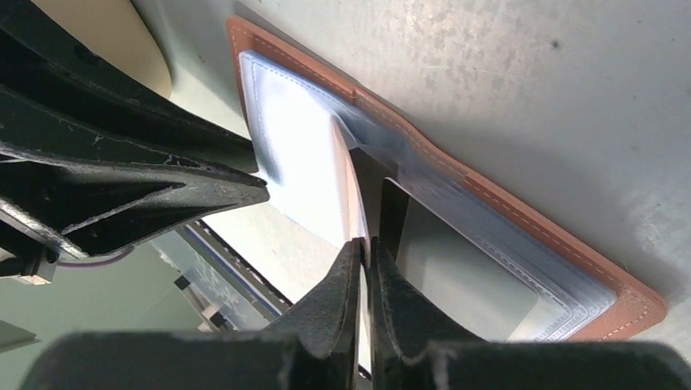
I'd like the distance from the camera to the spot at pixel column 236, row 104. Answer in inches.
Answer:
Looking through the camera, the spot at pixel column 236, row 104 is about 8.1 inches away.
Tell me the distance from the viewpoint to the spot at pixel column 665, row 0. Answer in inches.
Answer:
The spot at pixel column 665, row 0 is at a depth of 2.5 inches.
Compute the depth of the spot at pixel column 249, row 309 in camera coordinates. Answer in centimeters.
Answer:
The spot at pixel column 249, row 309 appears at a camera distance of 57.6 centimeters.
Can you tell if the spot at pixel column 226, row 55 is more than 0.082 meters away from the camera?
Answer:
Yes
